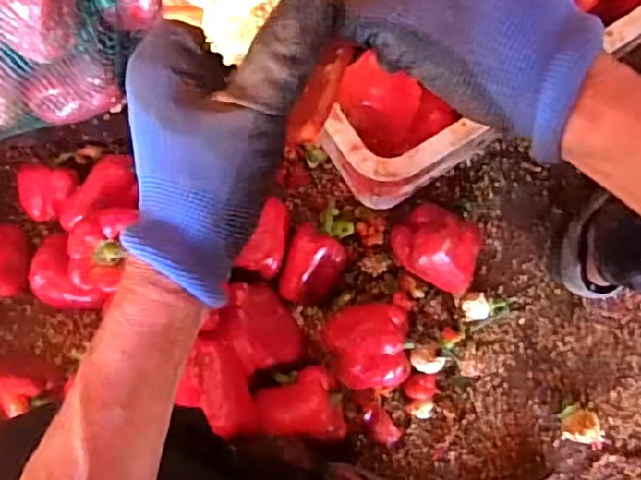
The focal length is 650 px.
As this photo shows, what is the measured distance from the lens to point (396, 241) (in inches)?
29.38

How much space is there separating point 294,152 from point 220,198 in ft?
1.823

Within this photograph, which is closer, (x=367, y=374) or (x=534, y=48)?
(x=534, y=48)

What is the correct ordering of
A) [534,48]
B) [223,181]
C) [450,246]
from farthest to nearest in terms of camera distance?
[450,246] → [223,181] → [534,48]

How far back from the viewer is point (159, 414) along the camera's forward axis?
12.31 inches

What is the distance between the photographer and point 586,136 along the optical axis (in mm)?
261

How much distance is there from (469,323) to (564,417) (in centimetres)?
15.0

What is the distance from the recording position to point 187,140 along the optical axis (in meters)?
0.286

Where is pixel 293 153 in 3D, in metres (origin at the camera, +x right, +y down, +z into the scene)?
(-0.034, -0.109, 0.832)

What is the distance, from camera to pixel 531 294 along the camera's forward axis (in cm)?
78.8

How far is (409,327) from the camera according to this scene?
0.772 m

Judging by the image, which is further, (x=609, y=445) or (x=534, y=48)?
(x=609, y=445)

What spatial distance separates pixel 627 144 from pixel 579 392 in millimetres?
583

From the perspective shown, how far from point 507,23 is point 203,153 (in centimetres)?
13.4

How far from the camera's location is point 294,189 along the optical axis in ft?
2.757

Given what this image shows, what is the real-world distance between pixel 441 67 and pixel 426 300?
53.6 centimetres

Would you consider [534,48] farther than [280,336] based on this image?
No

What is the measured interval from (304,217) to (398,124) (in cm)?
31.2

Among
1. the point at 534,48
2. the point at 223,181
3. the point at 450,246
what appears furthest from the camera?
the point at 450,246

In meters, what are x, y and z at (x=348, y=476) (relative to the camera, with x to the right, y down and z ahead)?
(0.031, 0.262, 0.710)

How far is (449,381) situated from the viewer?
79.7cm

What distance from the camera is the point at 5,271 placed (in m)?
0.819

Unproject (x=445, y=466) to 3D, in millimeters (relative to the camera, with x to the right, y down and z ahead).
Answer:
(152, 276, 783)
